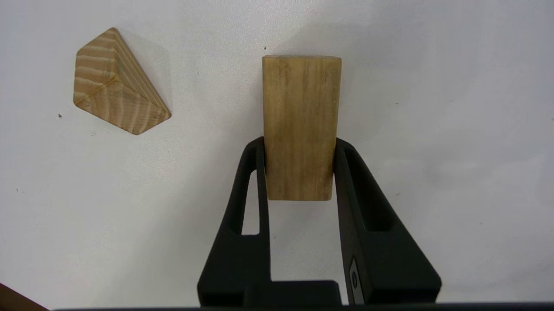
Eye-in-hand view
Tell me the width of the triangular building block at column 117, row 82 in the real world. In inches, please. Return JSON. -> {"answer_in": 1.2}
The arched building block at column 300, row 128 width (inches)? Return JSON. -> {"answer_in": 1.2}
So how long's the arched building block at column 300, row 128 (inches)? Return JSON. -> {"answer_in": 2.4}
